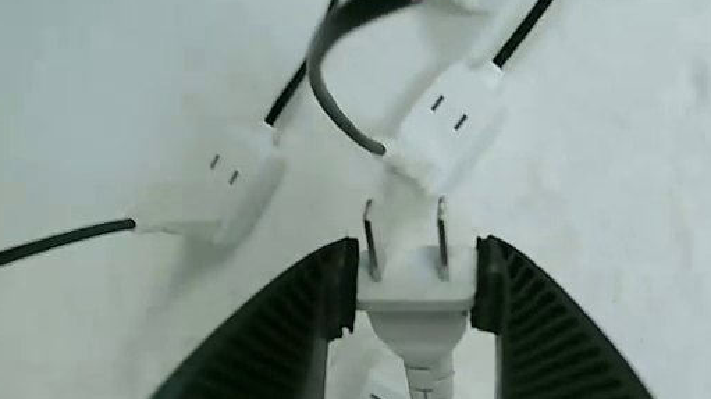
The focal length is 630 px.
**Question:** If you measured the plug at x=457, y=116 with a tape, what would you get along its longest side, in cm? Roughly is fine.
**Answer:** 6

**Question:** Can I get the width of the plug at x=457, y=116, in cm? Roughly is fine.
**Answer:** 3

**Question:** Checking: how far is the plug at x=457, y=116 from my camera right now, in cm? Roughly is fine.
**Answer:** 26

